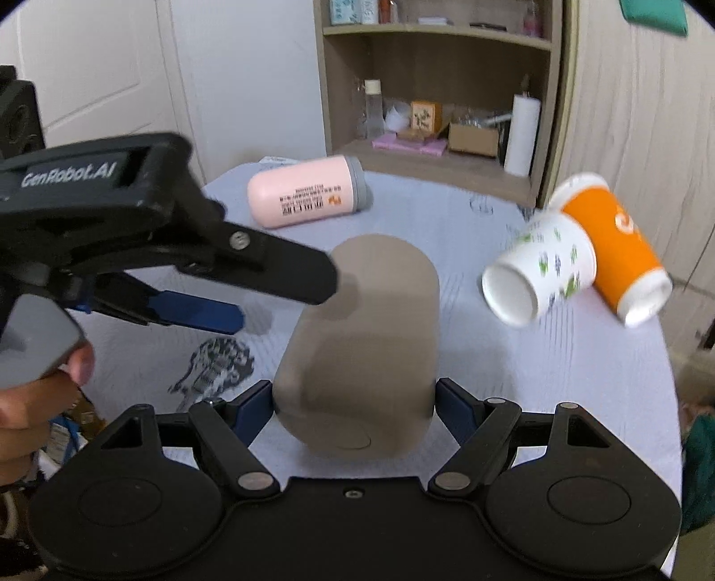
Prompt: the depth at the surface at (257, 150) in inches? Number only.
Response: 48.2

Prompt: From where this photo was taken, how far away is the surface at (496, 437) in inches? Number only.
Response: 2.9

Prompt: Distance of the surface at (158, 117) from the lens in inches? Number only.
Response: 39.4

